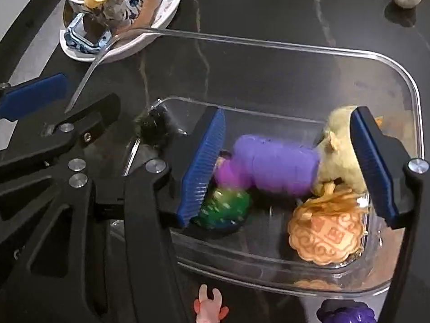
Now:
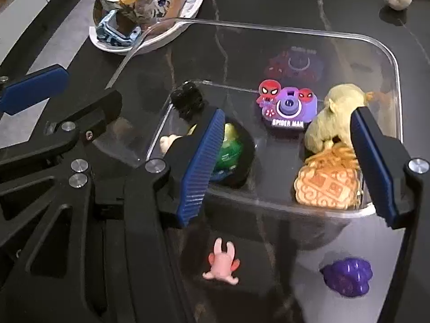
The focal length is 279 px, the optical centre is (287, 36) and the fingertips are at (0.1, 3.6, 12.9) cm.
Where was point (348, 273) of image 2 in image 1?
out of view
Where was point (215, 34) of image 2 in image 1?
[194, 41]
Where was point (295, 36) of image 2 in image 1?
[288, 52]
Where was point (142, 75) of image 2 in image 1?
[117, 87]
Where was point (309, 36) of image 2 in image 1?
[304, 52]
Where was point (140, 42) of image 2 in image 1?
[105, 51]
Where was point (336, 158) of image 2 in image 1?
[338, 204]
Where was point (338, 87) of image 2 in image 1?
[340, 112]
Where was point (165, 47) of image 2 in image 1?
[136, 56]
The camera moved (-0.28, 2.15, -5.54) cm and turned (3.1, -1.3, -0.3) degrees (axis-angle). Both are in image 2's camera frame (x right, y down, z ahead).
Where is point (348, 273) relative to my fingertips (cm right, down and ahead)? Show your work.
Same point in image 1: out of view, so can't triangulate
Depth ≈ 14.4 cm
Right of the camera ≈ 4.4 cm
Down from the camera ≈ 17.1 cm
From the fingertips = (right, down, depth) - fingertips = (4.4, 17.1, 14.4) - (0.1, 3.6, 12.9) = (4.3, 13.5, 1.5) cm
Is that point where the fingertips would close? no
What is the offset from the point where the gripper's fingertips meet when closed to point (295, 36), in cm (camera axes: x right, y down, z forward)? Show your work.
Same point in image 1: (288, 52)
Lens distortion: small
Corrected for the turn = (288, 52) rotated by (-3.1, 1.3, 0.3) degrees = (294, 67)
Parallax in y = 67 - 36 = 31 px
Pixels from centre = 67 - 36 = 31 px
Depth = (focal length * move down - pixels from centre * move ahead) / parallax = (279 * 2.15 - 31 * (-5.54)) / 31 = (599.85 - (-171.74)) / 31 = 771.59 / 31 = 24.9 cm
Right of the camera = (x - centre x) * depth / focal length = (295 - 287) * 24.9 / 279 = 0.7 cm
Down from the camera = (y - centre y) * depth / focal length = (36 - 36) * 24.9 / 279 = 0.0 cm
From the fingertips = (right, down, depth) - fingertips = (0.7, 0.0, 24.9) - (0.1, 3.6, 12.9) = (0.6, -3.6, 12.0) cm
Is that point where the fingertips would close? no
